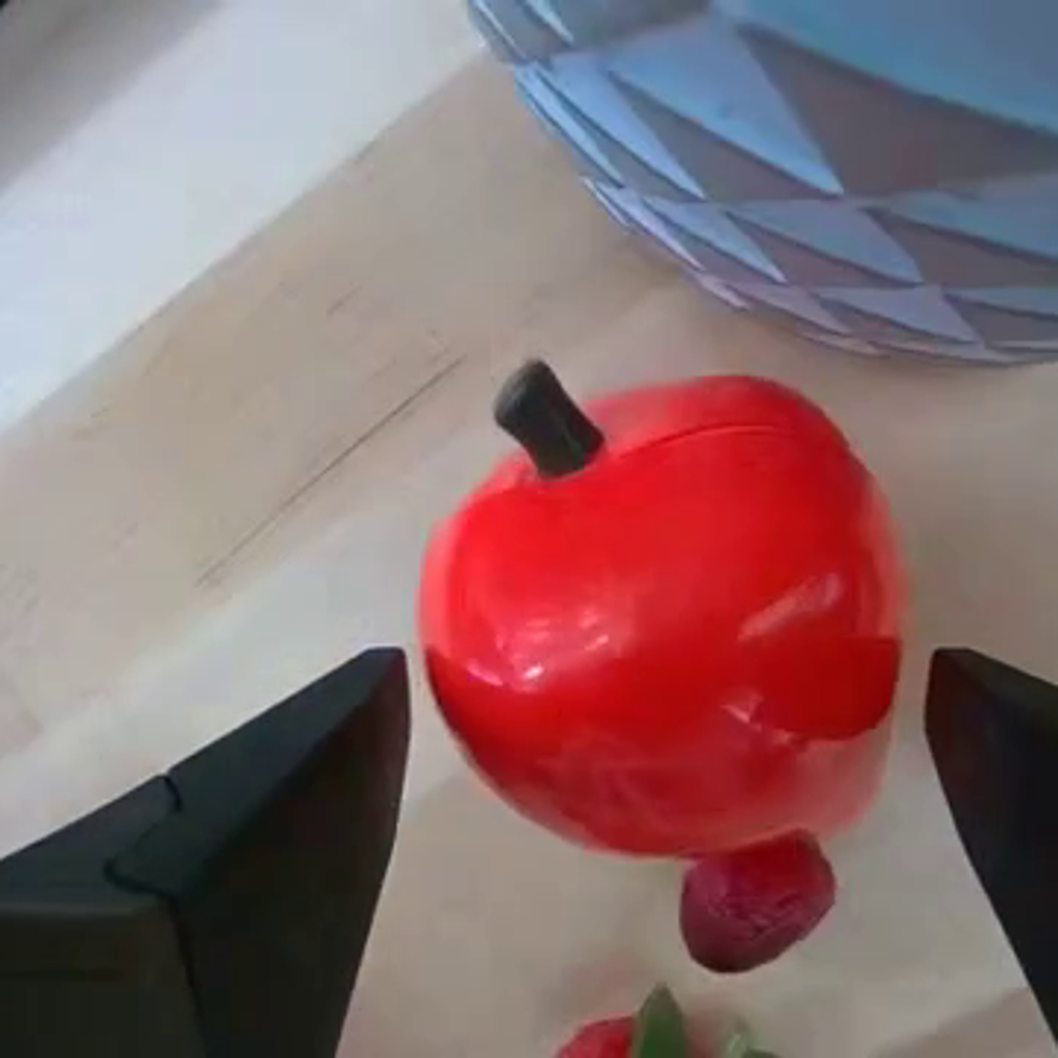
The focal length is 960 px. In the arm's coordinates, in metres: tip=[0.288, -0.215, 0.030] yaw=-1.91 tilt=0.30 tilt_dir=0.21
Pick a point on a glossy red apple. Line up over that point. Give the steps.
Glossy red apple: pixel (662, 653)
Spot straight below the gripper: (695, 685)
Error right in the picture ≈ -0.001 m
Error up in the picture ≈ 0.009 m
Picture right, in the arm's axes = (cos(yaw), sin(yaw)) = (cos(-1.91), sin(-1.91)) = (-0.333, -0.943)
Picture up, in the arm's axes = (-sin(yaw), cos(yaw)) = (0.943, -0.333)
Move = error right × picture right + error up × picture up = -0.001 × (-0.333, -0.943) + 0.009 × (0.943, -0.333) = (0.009, -0.002) m
Target = tip + move = (0.288, -0.215) + (0.009, -0.002) = (0.297, -0.217) m
Distance to move = √(0.009² + (-0.002)²) = 0.009 m
Lined up already (within 0.02 m)? 0.009 < 0.02, so yes
